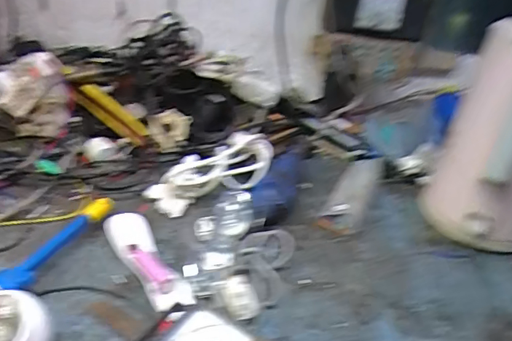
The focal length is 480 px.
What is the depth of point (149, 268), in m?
0.514
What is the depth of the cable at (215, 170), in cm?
65.5
